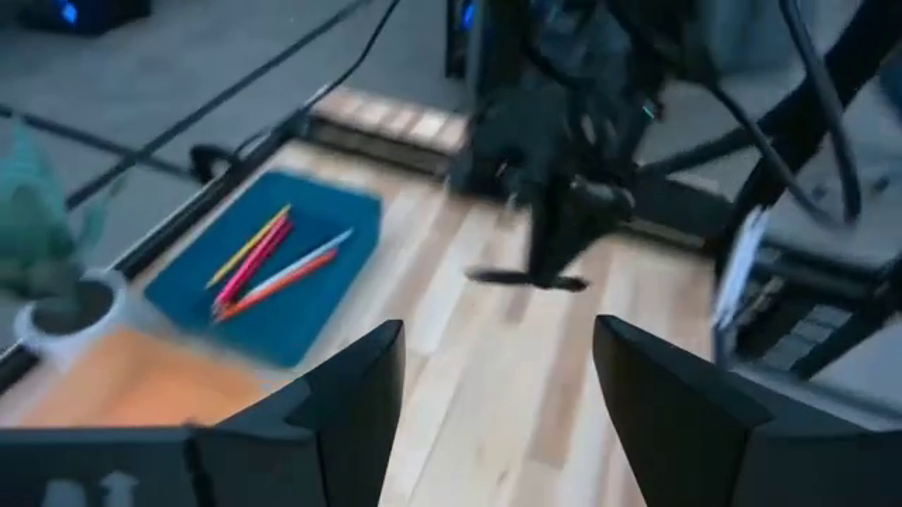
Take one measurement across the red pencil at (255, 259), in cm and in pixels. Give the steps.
Real size ≈ 16.5 cm
Edge pixels: (215, 309), (288, 219)
Apparent size = sqrt((288 - 215)^2 + (309 - 219)^2) = 116 px
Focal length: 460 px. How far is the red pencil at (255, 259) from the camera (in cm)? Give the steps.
Depth = focal length * real size / apparent size = 460 * 16.5 / 116 = 65.4 cm
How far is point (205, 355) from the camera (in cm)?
53.0
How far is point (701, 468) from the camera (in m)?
0.066
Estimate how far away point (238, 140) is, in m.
2.158
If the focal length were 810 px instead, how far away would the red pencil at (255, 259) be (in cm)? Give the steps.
Depth = focal length * real size / apparent size = 810 * 16.5 / 116 = 115.2 cm
